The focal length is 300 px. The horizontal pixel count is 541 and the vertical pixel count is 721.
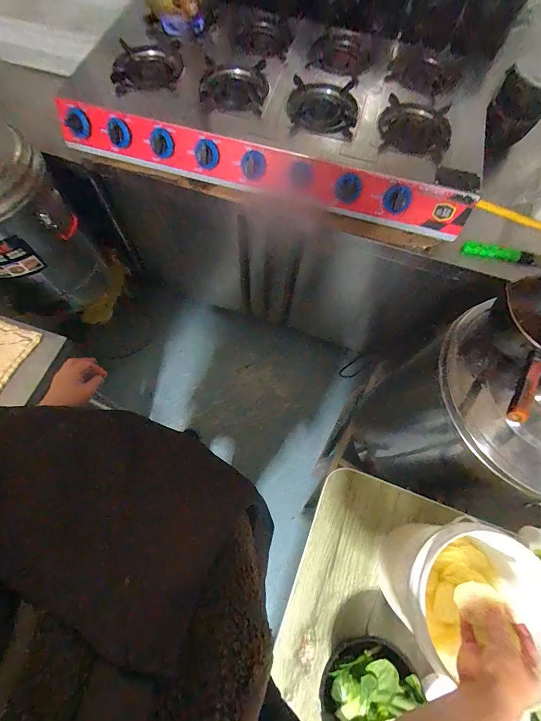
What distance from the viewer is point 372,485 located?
2.082ft

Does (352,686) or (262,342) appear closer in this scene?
(352,686)

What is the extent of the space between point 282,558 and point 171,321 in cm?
110.6

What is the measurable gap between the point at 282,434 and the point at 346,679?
3.034 ft

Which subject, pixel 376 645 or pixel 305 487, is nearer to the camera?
pixel 376 645

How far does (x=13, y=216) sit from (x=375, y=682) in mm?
1235

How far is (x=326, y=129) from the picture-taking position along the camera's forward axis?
2.389ft

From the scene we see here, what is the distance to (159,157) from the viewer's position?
0.768 metres

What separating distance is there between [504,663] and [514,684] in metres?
0.021

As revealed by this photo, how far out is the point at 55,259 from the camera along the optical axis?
0.881 meters

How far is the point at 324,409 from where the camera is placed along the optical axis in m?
1.352

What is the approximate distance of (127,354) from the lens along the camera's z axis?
1336 mm

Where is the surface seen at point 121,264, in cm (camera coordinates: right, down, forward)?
(-50.9, -32.3, 104.3)

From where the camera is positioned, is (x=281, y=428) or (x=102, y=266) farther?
(x=281, y=428)

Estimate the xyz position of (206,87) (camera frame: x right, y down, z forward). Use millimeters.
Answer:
(-161, -684, 792)

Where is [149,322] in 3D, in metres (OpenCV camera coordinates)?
(-0.517, -0.155, 1.297)

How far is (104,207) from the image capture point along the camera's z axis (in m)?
0.972

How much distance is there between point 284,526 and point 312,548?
2.459 ft

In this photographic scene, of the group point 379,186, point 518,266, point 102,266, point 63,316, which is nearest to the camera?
point 379,186

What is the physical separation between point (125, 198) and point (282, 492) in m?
1.257

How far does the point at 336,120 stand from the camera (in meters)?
0.738

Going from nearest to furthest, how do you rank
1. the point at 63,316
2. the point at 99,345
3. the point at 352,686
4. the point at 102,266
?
the point at 352,686 < the point at 102,266 < the point at 63,316 < the point at 99,345

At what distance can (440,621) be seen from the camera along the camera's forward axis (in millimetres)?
494
